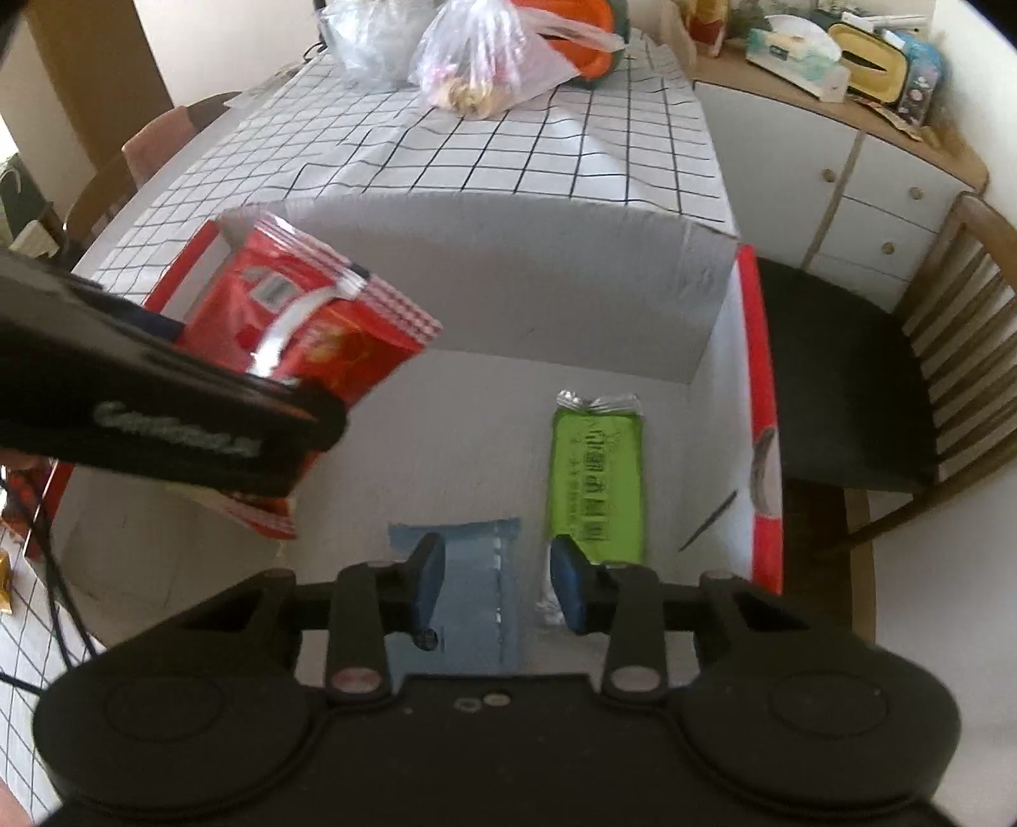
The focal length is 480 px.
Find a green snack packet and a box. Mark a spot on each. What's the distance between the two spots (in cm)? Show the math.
Green snack packet: pixel (597, 476), depth ≈ 21.6 cm
Box: pixel (509, 266), depth ≈ 21.7 cm
Difference in the image plane ≈ 10.8 cm
Depth difference = 21.7 − 21.6 = 0.1 cm
Distance = √(difference in the image plane² + depth difference²) = √(10.8² + 0.1²) = 10.8 cm
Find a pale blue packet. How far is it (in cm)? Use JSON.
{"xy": [473, 598], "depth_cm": 19.3}
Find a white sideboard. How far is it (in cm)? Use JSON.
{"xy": [826, 159], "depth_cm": 52.1}
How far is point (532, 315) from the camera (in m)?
0.242
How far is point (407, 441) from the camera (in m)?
0.257
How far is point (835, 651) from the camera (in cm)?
5.3
